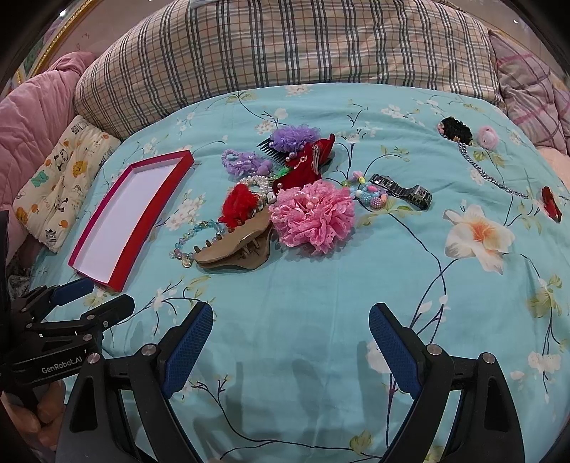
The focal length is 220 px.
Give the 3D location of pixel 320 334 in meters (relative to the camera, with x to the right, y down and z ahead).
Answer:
(0.025, 0.071, 0.163)

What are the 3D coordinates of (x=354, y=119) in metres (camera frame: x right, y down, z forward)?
(0.120, -0.228, 0.341)

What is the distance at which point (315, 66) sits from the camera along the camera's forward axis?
0.41 m

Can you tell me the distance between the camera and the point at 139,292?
23.4 cm

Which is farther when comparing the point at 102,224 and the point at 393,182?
the point at 102,224

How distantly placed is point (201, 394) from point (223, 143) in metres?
0.42

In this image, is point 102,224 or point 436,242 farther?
point 102,224

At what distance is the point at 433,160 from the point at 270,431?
14.70 inches

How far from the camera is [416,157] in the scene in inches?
10.36

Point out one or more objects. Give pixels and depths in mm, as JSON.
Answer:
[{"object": "pink ruffled flower", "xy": [313, 216], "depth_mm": 207}]

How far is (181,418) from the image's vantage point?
0.457 feet

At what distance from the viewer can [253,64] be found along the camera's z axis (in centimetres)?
39.8

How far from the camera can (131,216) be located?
1.107ft

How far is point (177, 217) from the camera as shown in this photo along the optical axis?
1.008 ft

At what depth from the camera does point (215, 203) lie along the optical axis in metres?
0.31

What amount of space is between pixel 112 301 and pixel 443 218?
0.33 m

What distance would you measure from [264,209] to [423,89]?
0.52 m

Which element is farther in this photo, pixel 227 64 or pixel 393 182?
pixel 227 64
